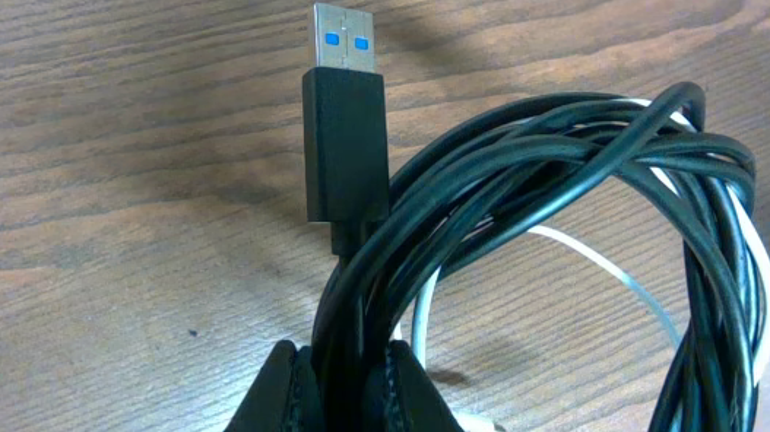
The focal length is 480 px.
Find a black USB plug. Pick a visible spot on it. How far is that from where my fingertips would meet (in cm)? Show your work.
Where the fingertips would meet: at (340, 372), depth ≈ 9.5 cm
Black USB plug: at (344, 85), depth ≈ 9.7 cm
Ahead = object depth − fingertip depth = 9.7 − 9.5 = 0.2 cm
Right of the fingertips ≈ 0.1 cm
Down from the fingertips ≈ -5.8 cm
Distance = √(ahead² + right² + down²) = √(0.2² + 0.1² + (-5.8)²) = 5.8 cm
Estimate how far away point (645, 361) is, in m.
0.259
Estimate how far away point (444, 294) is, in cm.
24.4
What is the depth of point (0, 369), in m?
0.205
